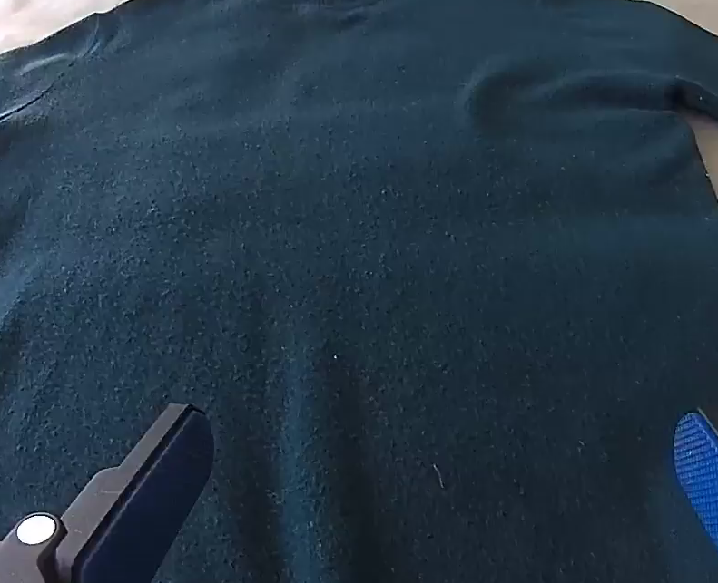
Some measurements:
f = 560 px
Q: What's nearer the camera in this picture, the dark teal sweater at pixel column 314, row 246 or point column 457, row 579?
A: point column 457, row 579
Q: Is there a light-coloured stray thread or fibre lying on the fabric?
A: Yes, there is.
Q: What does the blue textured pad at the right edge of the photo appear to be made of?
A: It appears to be made of rubber or a similar soft plastic.
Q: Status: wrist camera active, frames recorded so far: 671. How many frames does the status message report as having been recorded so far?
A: 671 frames.
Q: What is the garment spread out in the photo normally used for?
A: It is normally worn on the upper body for warmth.
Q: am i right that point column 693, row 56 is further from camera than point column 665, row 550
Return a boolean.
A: true
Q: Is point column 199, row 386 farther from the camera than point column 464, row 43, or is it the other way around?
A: point column 464, row 43
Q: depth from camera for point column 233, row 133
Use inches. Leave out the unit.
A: 13.9
